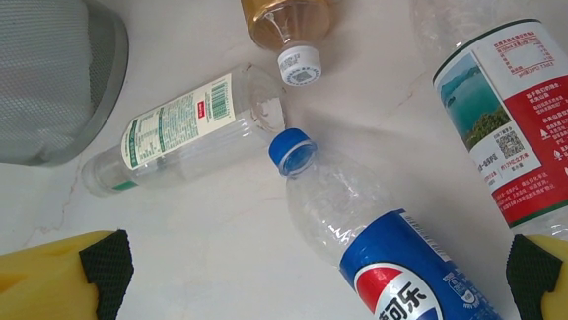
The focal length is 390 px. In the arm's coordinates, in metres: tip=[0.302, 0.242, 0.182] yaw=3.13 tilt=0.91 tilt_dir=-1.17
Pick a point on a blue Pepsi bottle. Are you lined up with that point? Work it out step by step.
Blue Pepsi bottle: pixel (408, 281)
Where the gripper would land if it went straight down: (423, 253)
Gap right in the image ≈ -0.006 m
Gap up in the image ≈ -0.013 m
Image right, in the arm's axes = (cos(yaw), sin(yaw)) = (cos(3.13), sin(3.13)) = (-1.000, 0.012)
Image up, in the arm's axes = (-sin(yaw), cos(yaw)) = (-0.012, -1.000)
Move = gap right × image right + gap up × image up = -0.006 × (-1.000, 0.012) + (-0.013) × (-0.012, -1.000) = (0.006, 0.013) m
Target = tip + move = (0.302, 0.242) + (0.006, 0.013) = (0.308, 0.255) m
Distance to move = √(0.006² + 0.013²) = 0.014 m
Lined up (within 0.02 m)? 0.014 < 0.02, so yes
